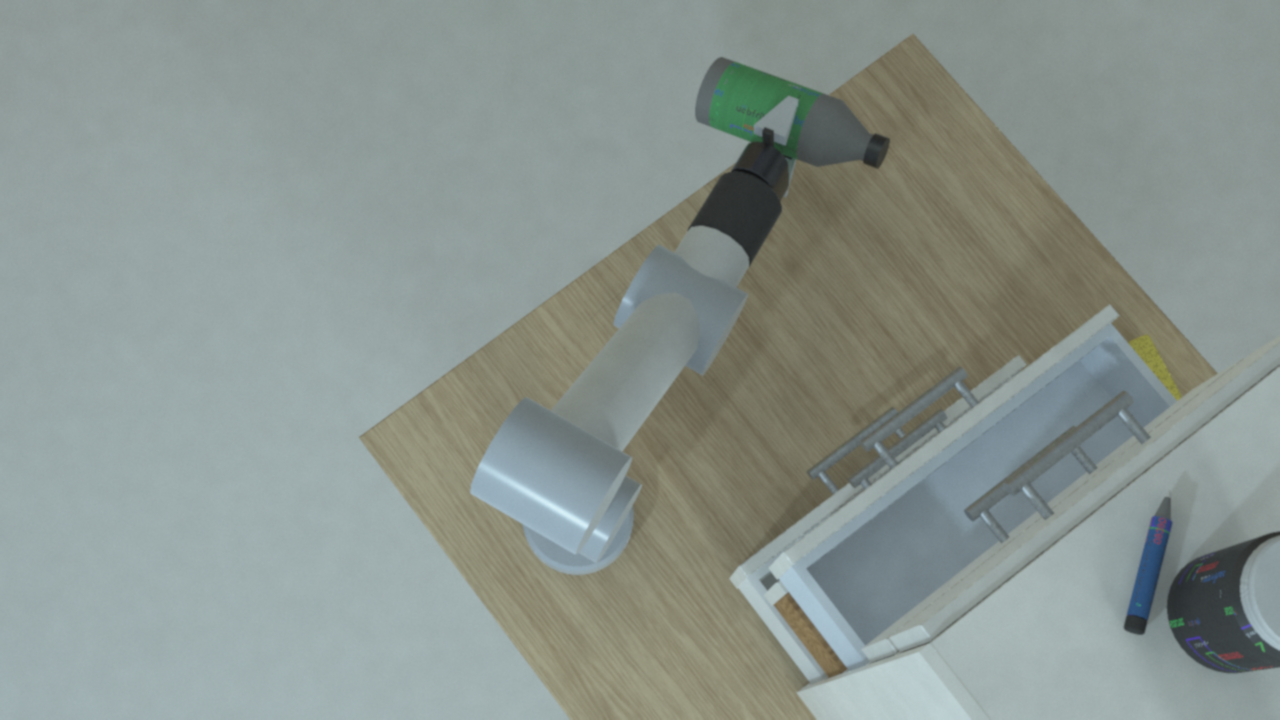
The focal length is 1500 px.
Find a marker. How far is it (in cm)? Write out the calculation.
Location: (1149, 568)
Edge pixels: (1133, 633), (1169, 490)
Size in the image = sqrt((1169 - 1133)**2 + (633 - 490)**2) = 147 px
Actual size ~ 9.3 cm
Depth = focal length * actual size / size in the image = 1500 * 9.3 / 147 = 94.9 cm
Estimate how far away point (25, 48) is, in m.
2.41
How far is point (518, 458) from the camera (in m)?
1.06
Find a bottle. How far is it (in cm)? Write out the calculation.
Location: (812, 126)
Edge pixels: (701, 85), (885, 154)
Size in the image = sqrt((885 - 701)**2 + (154 - 85)**2) = 197 px
Actual size ~ 18.2 cm
Depth = focal length * actual size / size in the image = 1500 * 18.2 / 197 = 138.6 cm
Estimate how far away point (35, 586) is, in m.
2.19
